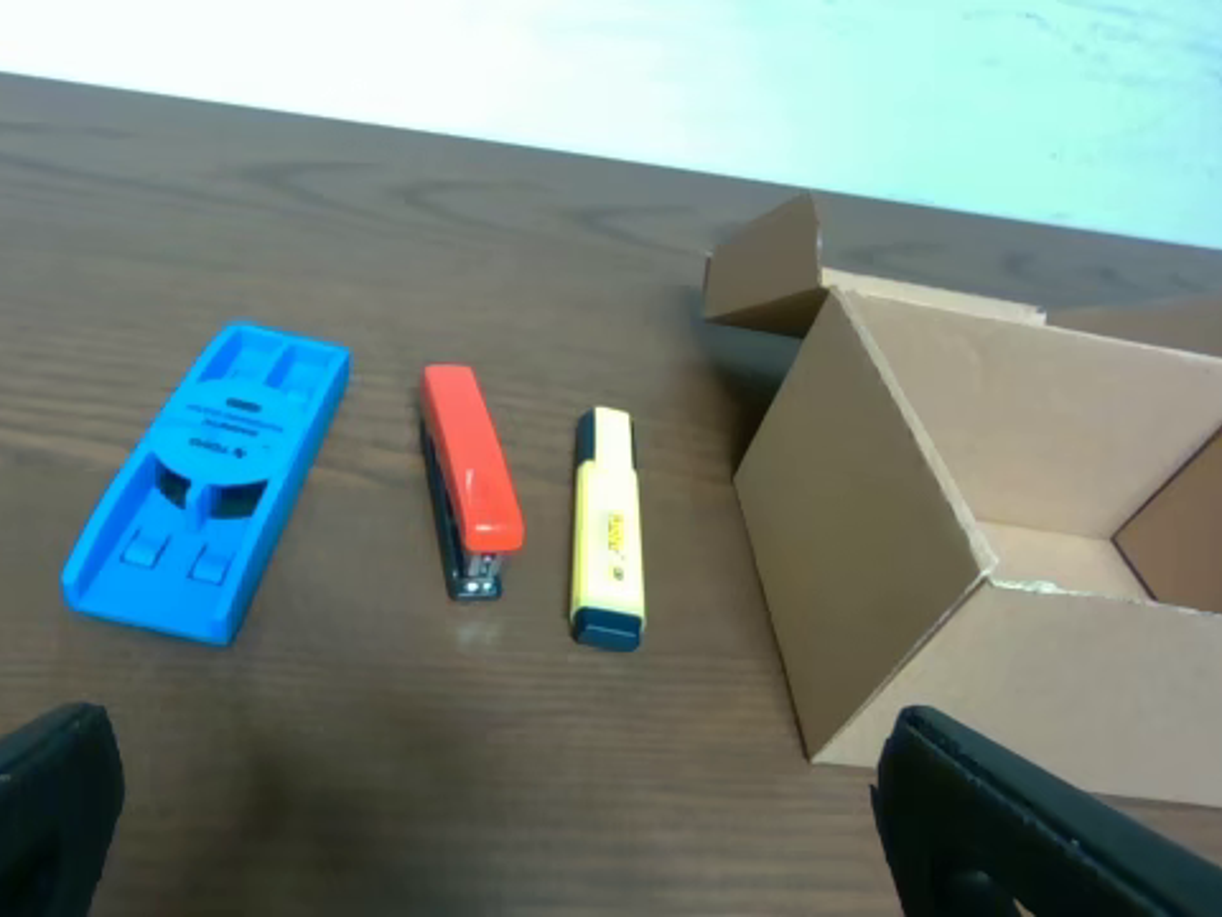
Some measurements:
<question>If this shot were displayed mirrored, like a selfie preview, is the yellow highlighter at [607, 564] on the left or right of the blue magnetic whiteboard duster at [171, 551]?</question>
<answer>left</answer>
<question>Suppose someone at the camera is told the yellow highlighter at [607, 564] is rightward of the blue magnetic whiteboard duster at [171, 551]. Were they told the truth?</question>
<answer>yes</answer>
